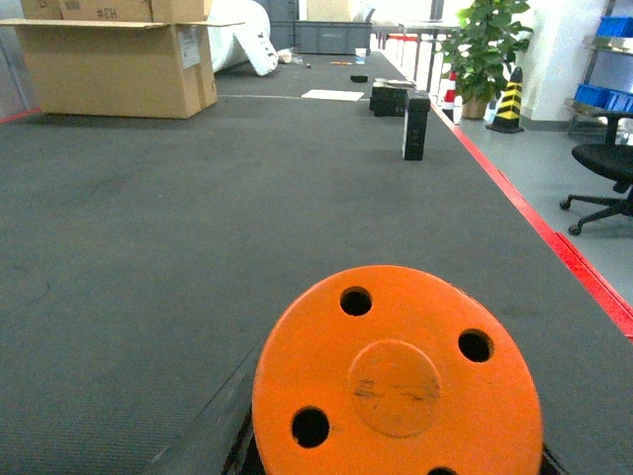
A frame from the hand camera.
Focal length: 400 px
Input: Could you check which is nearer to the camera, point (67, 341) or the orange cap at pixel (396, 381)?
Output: orange cap at pixel (396, 381)
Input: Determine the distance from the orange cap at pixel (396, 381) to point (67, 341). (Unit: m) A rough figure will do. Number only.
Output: 0.43
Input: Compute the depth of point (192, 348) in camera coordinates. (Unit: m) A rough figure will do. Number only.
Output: 0.39
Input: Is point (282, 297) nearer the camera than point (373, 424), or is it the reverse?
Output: point (373, 424)
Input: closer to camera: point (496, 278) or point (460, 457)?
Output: point (460, 457)
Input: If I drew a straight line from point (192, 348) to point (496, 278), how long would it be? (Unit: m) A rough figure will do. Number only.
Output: 0.37
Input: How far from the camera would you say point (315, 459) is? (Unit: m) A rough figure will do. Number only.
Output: 0.06
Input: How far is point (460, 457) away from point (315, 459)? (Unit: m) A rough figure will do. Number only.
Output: 0.02
